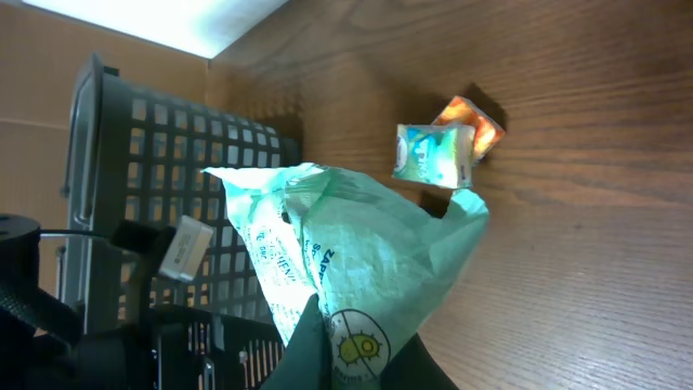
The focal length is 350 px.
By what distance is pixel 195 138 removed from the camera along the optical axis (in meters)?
0.426

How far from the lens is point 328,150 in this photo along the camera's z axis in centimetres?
50.5

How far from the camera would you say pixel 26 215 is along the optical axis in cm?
67.8

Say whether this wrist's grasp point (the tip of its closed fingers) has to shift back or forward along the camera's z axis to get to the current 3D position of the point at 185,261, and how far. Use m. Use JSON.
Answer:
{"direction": "forward", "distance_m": 0.141}

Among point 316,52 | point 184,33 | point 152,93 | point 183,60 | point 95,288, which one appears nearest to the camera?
point 95,288

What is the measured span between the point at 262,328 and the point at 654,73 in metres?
0.314

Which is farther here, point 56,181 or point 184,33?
point 184,33

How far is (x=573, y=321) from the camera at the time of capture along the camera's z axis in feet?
0.883

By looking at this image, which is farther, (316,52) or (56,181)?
(56,181)

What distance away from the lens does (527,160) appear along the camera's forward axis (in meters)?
0.300

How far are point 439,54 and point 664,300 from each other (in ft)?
0.930

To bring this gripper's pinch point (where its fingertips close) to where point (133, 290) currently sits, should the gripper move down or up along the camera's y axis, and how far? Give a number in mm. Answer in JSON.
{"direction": "down", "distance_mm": 28}

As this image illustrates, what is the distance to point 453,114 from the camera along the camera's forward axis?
32.5 cm

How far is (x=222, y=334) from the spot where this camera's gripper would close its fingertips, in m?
0.129

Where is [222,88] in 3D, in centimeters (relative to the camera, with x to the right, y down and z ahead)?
(-27.9, -24.3, 81.0)

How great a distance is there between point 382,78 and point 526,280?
27.6 centimetres

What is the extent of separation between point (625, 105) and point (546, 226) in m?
0.105

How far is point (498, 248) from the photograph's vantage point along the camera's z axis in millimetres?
316

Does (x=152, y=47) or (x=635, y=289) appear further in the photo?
(x=152, y=47)

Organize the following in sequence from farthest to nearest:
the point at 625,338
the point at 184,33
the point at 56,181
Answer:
the point at 184,33, the point at 56,181, the point at 625,338

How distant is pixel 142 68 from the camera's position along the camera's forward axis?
0.805 m

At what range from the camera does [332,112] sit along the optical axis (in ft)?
1.650

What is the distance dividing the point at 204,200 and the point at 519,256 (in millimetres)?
355

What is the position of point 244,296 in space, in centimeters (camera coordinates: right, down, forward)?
(-13.9, 14.4, 49.0)

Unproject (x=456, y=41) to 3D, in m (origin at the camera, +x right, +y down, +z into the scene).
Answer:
(0.116, -0.155, 0.358)

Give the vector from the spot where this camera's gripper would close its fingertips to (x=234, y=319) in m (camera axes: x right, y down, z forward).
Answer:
(-0.063, 0.038, 0.108)

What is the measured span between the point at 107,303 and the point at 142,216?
0.314 feet
